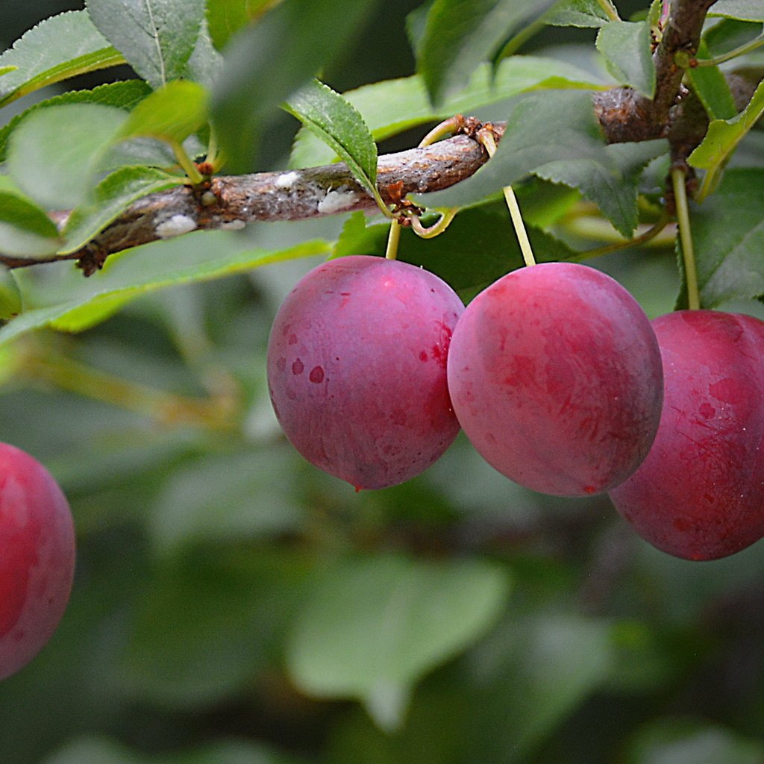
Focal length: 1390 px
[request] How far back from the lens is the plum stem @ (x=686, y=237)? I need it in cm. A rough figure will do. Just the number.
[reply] 22
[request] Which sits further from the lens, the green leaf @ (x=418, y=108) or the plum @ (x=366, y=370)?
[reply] green leaf
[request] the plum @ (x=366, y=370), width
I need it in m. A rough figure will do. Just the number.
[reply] 0.03
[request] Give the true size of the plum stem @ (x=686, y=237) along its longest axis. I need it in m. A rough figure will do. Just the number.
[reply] 0.02
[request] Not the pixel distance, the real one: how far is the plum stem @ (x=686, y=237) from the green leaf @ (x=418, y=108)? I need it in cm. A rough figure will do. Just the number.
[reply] 5
